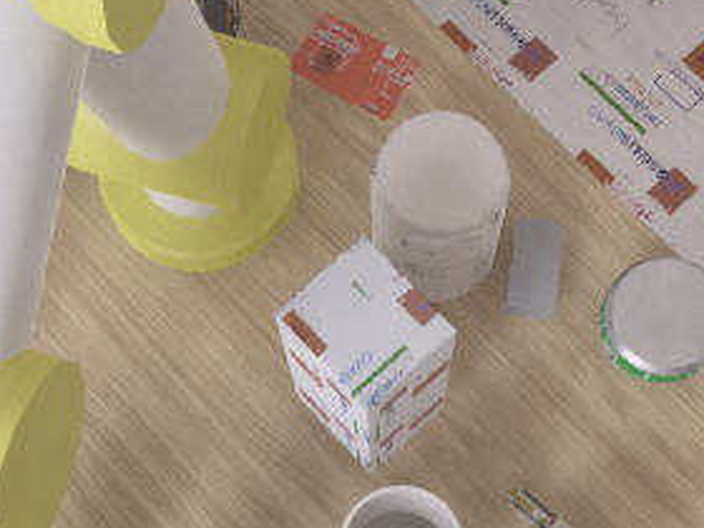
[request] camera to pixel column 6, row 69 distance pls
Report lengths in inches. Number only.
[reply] 21.4
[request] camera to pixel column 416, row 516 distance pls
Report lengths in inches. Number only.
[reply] 36.5
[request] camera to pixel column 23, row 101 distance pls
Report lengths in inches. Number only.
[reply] 21.7
